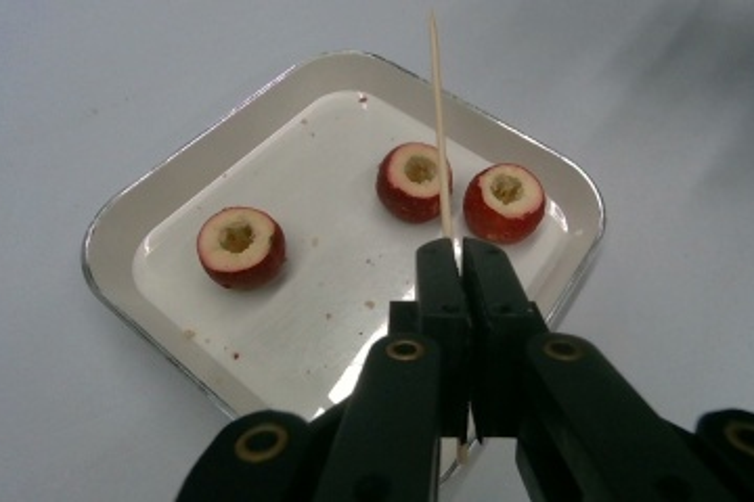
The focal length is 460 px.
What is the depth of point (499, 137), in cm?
19.6
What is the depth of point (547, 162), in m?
0.189
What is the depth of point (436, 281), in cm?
8.8
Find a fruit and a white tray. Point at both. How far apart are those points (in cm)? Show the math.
Fruit: pixel (241, 245), depth ≈ 16.5 cm
White tray: pixel (271, 344), depth ≈ 15.7 cm
Difference across the image ≈ 3.7 cm
Depth difference = 16.5 - 15.7 = 0.8 cm
Total distance = √(difference across the image² + depth difference²) = √(3.7² + 0.8²) = 3.8 cm
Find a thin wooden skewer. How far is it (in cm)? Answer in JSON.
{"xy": [434, 28], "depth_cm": 24.7}
